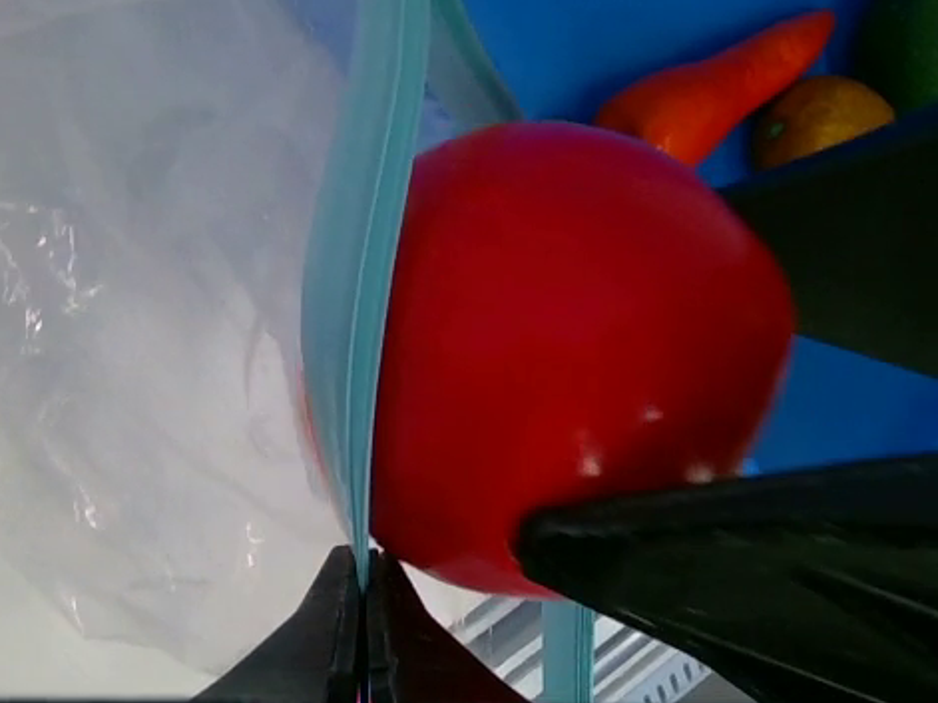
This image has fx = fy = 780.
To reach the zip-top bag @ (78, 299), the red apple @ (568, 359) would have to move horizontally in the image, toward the left.
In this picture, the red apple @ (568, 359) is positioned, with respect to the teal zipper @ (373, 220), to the right.
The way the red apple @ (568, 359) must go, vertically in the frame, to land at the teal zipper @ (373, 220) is up.
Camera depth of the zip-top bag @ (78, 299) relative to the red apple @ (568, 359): farther.
